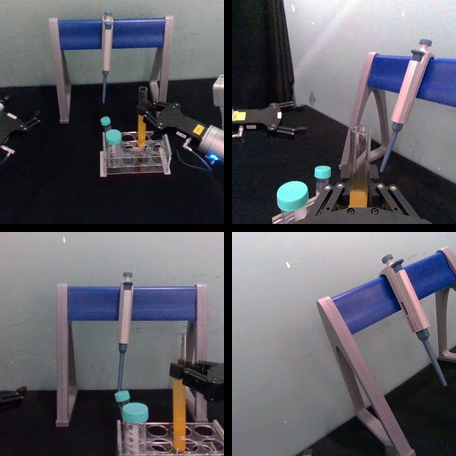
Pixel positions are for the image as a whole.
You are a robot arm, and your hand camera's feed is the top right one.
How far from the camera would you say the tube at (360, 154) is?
Close to 13.7 centimetres.
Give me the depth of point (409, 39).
Its depth is about 43.0 centimetres.
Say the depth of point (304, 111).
Maybe 85.3 centimetres.
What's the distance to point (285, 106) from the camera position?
It's 43.9 centimetres away.
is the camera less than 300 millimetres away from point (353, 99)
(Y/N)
N
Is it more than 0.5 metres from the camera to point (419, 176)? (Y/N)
N
